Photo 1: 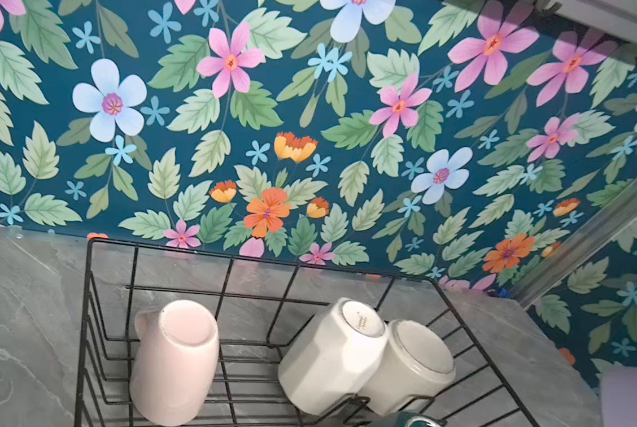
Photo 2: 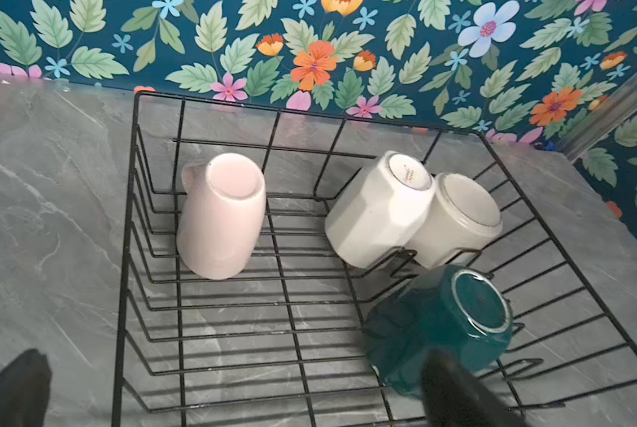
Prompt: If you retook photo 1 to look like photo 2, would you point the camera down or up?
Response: down

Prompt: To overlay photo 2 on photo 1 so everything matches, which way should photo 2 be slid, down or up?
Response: down

